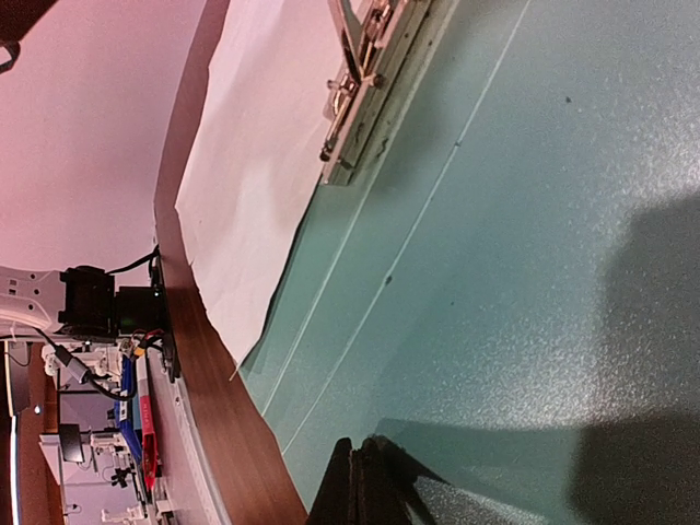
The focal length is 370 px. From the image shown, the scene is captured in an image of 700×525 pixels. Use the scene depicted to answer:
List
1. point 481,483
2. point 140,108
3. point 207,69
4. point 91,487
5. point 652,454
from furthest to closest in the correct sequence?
1. point 91,487
2. point 140,108
3. point 207,69
4. point 481,483
5. point 652,454

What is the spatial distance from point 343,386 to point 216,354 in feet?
0.447

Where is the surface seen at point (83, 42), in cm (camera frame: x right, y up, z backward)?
(-36.5, 29.9, -35.6)

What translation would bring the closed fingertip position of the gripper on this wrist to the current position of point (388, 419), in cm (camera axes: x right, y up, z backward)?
(0.9, 1.0, -0.1)

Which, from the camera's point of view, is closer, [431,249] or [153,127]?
[431,249]

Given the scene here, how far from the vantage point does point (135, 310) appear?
1.317 feet

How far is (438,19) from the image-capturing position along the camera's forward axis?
83 millimetres

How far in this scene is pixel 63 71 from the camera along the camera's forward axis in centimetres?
36.4

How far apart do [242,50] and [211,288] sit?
14.8cm

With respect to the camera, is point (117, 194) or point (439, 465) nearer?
point (439, 465)

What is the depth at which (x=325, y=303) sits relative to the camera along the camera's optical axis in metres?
0.120

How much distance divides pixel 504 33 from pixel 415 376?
3.28 inches

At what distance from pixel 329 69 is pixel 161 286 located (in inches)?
15.66

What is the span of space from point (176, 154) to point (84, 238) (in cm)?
31.2

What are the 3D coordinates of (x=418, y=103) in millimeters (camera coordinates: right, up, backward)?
(17, 41, -89)

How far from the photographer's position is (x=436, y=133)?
8.5 centimetres

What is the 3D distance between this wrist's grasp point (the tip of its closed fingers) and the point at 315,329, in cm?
4.5

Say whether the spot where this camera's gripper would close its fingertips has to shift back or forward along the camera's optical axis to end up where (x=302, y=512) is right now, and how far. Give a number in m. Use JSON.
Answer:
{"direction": "forward", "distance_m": 0.036}

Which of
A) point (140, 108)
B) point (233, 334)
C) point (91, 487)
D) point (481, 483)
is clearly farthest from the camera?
point (91, 487)

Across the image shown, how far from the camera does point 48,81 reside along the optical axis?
357 mm

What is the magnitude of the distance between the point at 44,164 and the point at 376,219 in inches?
23.09

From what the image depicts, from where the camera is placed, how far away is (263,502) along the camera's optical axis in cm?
16.2

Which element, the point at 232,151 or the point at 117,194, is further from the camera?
the point at 117,194

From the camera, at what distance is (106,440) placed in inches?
102.20

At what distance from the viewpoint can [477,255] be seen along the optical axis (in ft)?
0.246

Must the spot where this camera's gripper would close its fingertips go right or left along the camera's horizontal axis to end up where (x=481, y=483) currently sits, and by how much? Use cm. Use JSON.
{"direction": "right", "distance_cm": 2.7}

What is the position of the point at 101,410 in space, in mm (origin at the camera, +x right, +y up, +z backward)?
(-2765, -1649, -3254)
